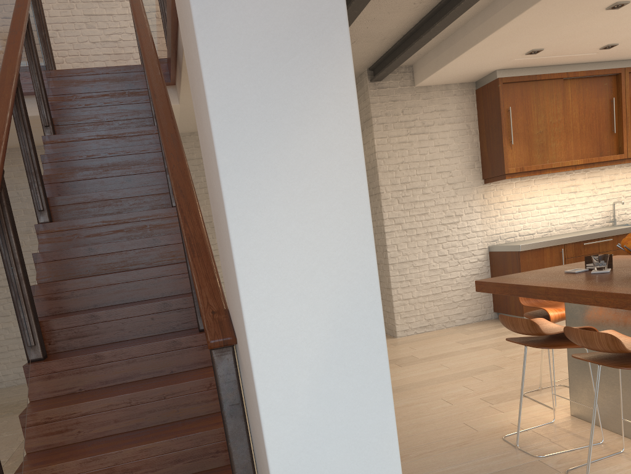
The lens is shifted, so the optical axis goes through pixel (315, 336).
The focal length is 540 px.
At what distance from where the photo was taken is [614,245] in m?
6.36

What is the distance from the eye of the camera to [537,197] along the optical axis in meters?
6.68

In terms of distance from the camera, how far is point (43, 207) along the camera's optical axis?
3591 millimetres

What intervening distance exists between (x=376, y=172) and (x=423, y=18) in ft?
5.72

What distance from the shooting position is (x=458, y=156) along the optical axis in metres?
6.32

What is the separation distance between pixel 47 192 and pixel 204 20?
301 centimetres

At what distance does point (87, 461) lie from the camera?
238 cm

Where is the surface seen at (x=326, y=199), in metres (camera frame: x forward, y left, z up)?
(1.63, -0.03, 0.42)

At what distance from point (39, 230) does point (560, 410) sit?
3639 millimetres

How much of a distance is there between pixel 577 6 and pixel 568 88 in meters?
2.09

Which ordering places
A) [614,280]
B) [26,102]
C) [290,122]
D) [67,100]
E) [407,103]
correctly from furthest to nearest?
[407,103] > [67,100] > [26,102] > [614,280] > [290,122]

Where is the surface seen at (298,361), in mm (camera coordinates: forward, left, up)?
(1685, 53, -77)

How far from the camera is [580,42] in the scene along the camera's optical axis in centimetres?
527

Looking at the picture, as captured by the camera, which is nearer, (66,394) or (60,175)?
(66,394)

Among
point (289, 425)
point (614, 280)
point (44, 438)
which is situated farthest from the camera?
point (614, 280)

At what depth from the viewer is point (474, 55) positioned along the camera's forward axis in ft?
16.9

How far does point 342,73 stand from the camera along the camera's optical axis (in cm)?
159

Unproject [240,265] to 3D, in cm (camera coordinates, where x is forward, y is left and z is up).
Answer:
(159, 22, 21)

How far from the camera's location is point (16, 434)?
2297 millimetres

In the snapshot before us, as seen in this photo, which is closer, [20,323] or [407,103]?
[20,323]

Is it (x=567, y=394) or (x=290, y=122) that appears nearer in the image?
(x=290, y=122)

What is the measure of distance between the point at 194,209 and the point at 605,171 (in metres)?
6.32

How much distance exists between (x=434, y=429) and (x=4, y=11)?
17.8 feet
